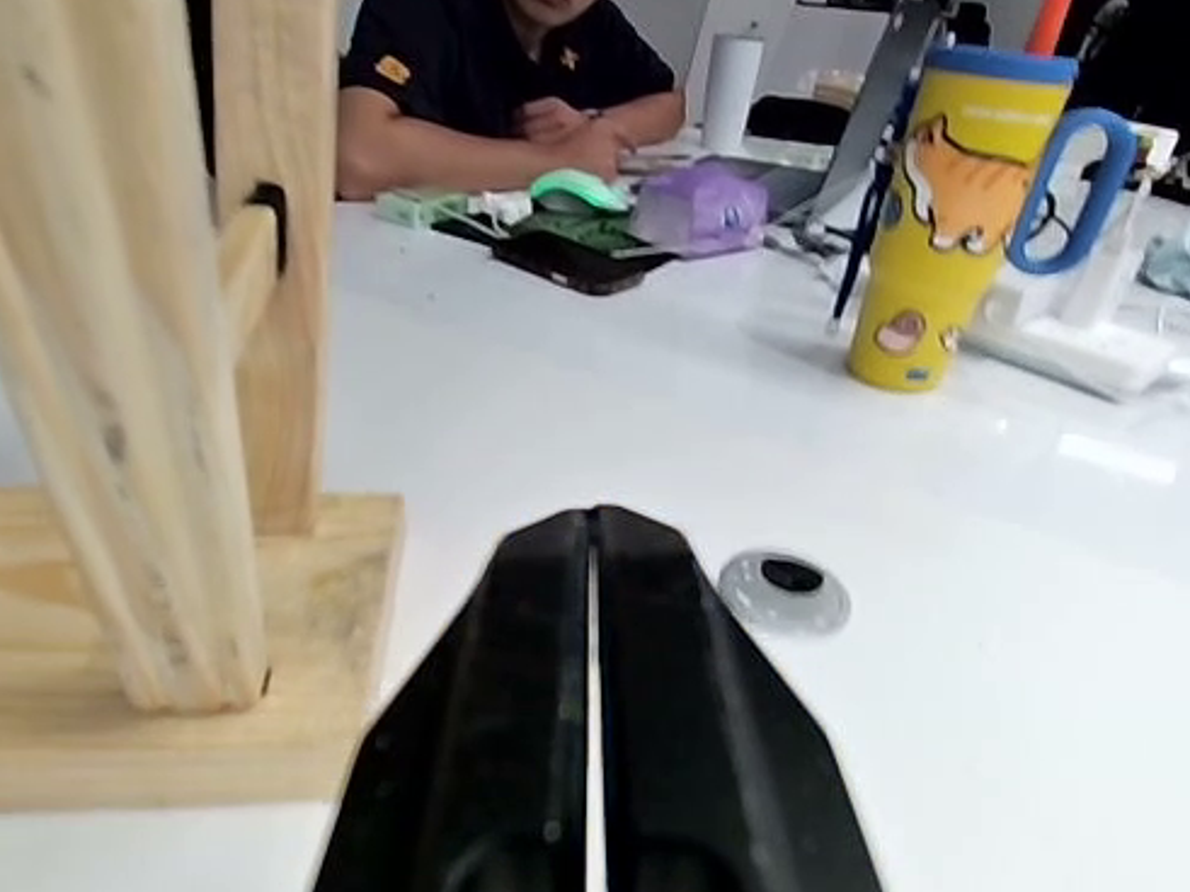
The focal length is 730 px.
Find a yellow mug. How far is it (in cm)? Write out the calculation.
Location: (987, 134)
Opposite edges: (885, 201), (1090, 251)
Apparent size = sqrt((1090 - 885)^2 + (251 - 201)^2) = 211 px
Actual size ≈ 13.5 cm
Distance = focal length * actual size / apparent size = 730 * 13.5 / 211 = 46.7 cm
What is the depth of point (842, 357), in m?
0.58
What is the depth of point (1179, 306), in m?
0.75
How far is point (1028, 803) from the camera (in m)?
0.25
